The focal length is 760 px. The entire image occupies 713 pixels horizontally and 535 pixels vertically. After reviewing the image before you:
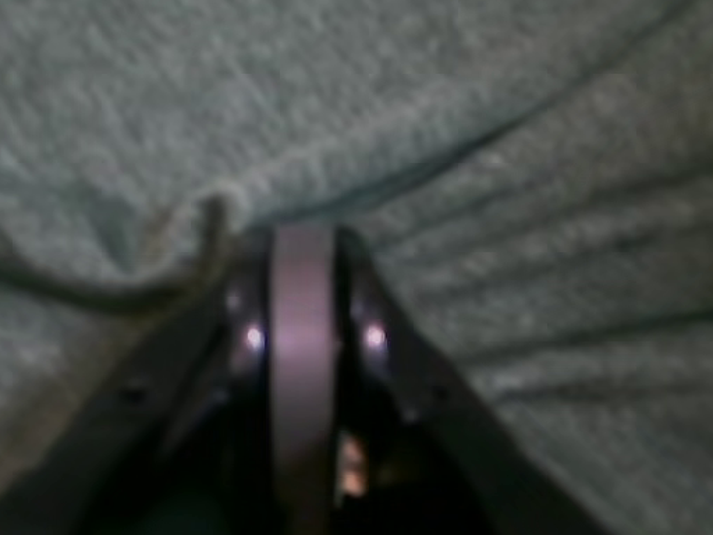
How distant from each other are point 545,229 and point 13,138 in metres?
0.094

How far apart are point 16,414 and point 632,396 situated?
110mm

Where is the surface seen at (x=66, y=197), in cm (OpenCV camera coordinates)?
(-4.7, -1.1, 11.9)

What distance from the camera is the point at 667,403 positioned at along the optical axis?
14.9 centimetres

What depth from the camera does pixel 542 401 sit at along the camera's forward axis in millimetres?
141

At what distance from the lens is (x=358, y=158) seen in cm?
13.3

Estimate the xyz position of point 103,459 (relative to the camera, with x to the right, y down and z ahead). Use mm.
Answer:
(-25, 19, 71)

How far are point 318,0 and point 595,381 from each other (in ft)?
0.282

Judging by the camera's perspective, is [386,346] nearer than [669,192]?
Yes

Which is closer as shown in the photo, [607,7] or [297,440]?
[297,440]

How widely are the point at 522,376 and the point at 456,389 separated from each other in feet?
0.186

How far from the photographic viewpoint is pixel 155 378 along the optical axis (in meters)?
0.084

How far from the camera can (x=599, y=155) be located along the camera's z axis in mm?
149

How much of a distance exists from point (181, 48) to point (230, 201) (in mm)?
29

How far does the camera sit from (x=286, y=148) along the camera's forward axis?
13.2 cm

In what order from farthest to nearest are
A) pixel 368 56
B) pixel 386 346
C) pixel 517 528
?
1. pixel 368 56
2. pixel 386 346
3. pixel 517 528

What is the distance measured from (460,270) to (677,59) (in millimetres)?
65

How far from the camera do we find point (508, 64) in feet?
0.477

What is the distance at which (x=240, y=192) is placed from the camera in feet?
0.412

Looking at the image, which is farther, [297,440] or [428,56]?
[428,56]

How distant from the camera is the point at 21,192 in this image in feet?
0.384

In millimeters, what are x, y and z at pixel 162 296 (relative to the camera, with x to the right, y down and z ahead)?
(-31, 5, 119)

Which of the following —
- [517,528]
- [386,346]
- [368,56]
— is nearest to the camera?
[517,528]
